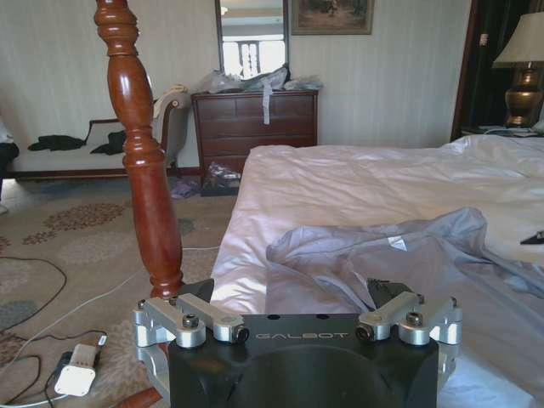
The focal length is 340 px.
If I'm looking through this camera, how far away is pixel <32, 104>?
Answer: 3525 mm
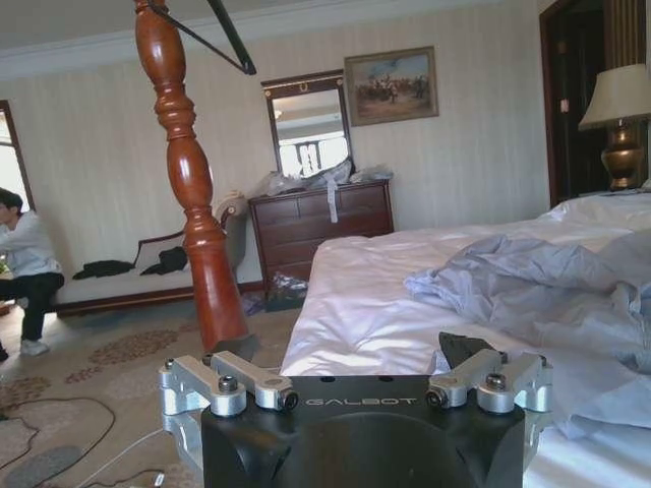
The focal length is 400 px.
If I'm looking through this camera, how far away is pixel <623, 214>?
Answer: 1409 mm
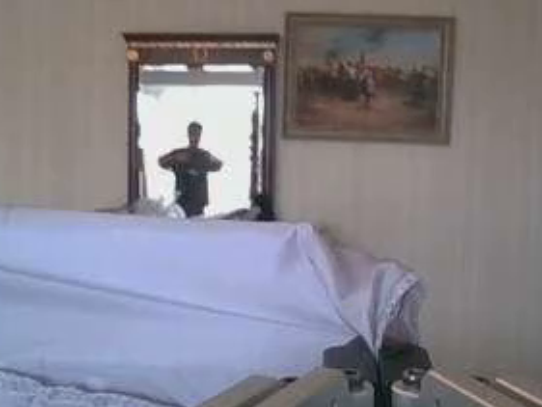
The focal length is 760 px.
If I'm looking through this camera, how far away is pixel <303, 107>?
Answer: 3652 mm
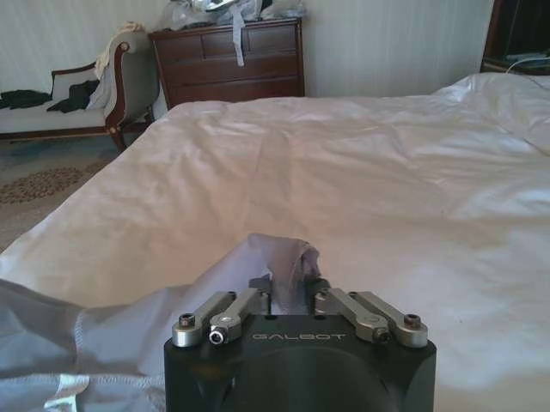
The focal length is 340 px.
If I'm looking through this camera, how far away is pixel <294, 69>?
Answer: 2633 mm
